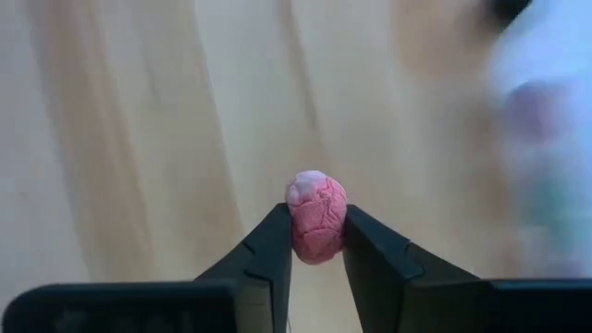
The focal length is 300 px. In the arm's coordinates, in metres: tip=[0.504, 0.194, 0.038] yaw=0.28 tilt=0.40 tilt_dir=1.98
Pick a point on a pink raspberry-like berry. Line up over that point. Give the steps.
Pink raspberry-like berry: pixel (315, 217)
Going straight down, the gripper lands at: (323, 216)
Error right in the picture ≈ -0.003 m
Error up in the picture ≈ 0.001 m
Picture right, in the arm's axes = (cos(yaw), sin(yaw)) = (cos(0.28), sin(0.28)) = (0.961, 0.276)
Picture up, in the arm's axes = (-sin(yaw), cos(yaw)) = (-0.276, 0.961)
Move = error right × picture right + error up × picture up = -0.003 × (0.961, 0.276) + 0.001 × (-0.276, 0.961) = (-0.003, 0.000) m
New position = tip + move = (0.504, 0.194) + (-0.003, 0.000) = (0.501, 0.194) m
Length of the move = √((-0.003)² + 0.000²) = 0.003 m
Lined up before the move (within 0.02 m)? 0.003 < 0.02, so yes
